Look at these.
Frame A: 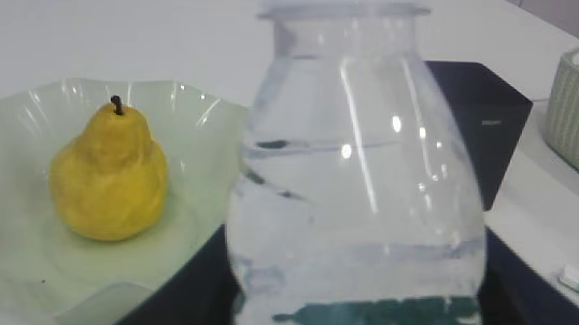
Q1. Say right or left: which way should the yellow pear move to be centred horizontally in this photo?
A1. right

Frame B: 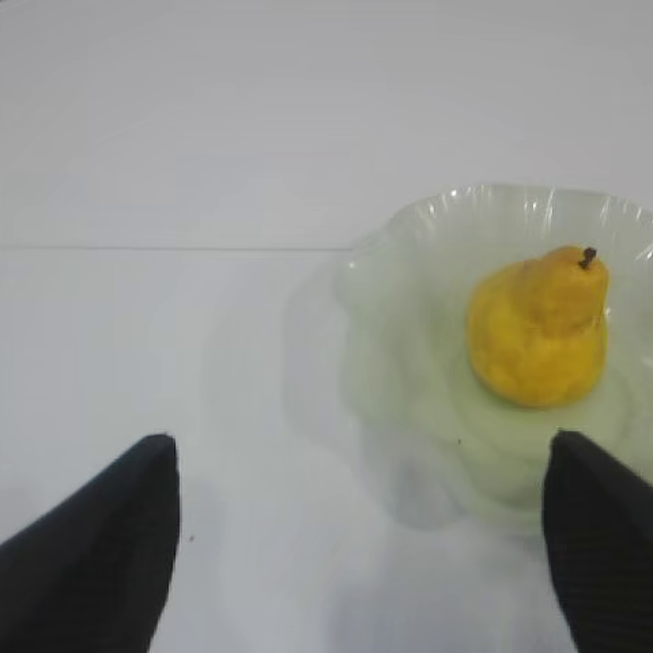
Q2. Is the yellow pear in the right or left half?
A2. right

